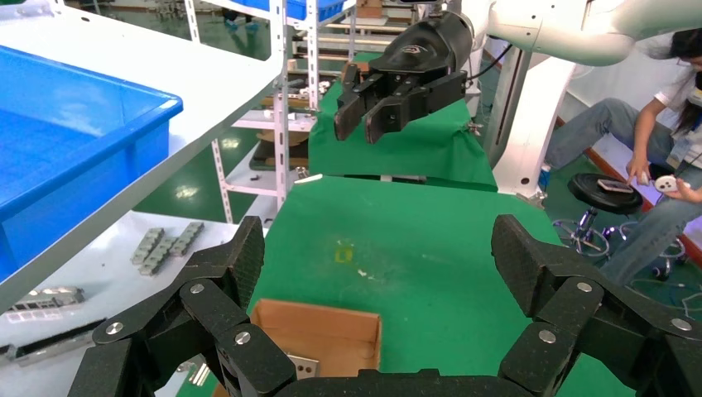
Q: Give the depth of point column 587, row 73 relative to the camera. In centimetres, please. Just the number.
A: 317.9
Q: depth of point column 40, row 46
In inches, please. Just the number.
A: 23.2
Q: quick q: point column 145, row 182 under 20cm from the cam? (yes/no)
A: no
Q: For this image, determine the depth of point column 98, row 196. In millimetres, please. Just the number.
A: 297
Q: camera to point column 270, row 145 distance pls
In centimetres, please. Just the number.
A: 207.4
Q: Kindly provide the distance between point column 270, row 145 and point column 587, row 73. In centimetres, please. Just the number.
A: 291.5
